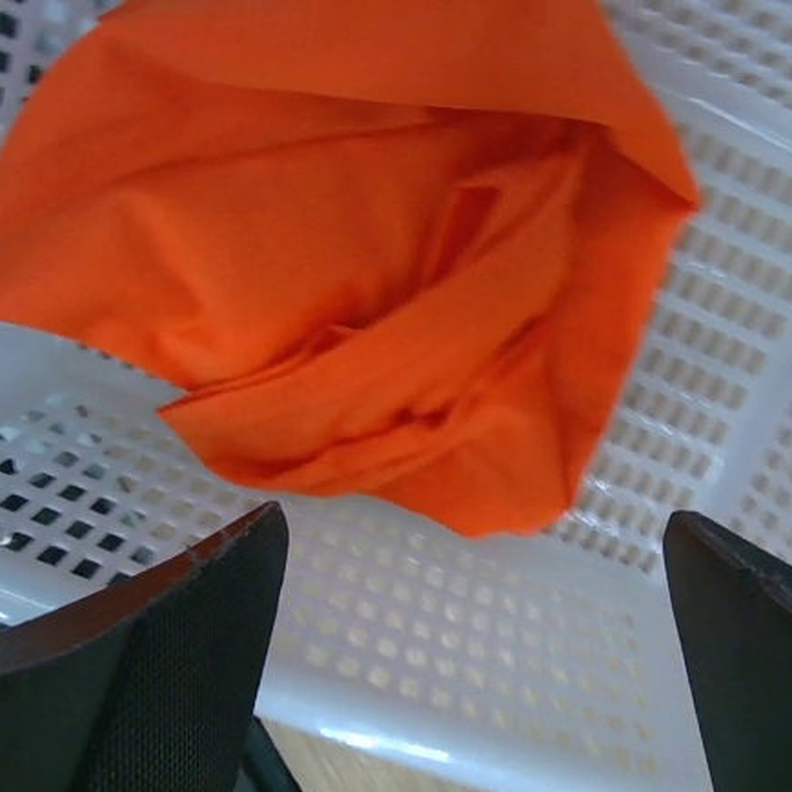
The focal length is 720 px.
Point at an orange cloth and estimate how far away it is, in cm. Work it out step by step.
Pixel: (379, 226)
Edges: (40, 87), (639, 333)
Size in the image = √((639 − 40)² + (333 − 87)²) = 648 px
Real size ≈ 20.2 cm
Distance from the camera = focal length × real size / size in the image = 720 × 20.2 / 648 = 22.4 cm
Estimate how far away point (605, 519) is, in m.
0.300
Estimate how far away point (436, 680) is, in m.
0.228
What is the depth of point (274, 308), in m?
0.213
